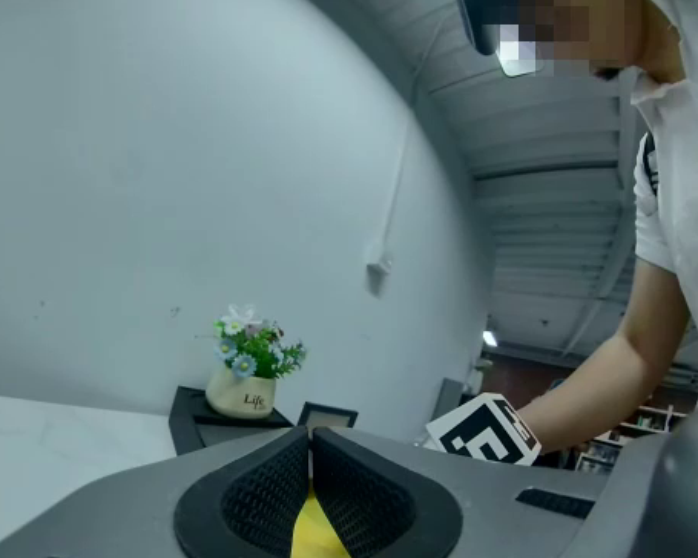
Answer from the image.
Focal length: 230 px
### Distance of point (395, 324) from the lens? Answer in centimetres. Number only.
91.9

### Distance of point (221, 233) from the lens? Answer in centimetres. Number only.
44.1

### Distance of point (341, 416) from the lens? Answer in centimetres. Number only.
50.6

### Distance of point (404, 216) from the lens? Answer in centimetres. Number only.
96.0

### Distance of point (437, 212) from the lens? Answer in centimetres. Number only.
121.8

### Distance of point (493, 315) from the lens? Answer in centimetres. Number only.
391.3

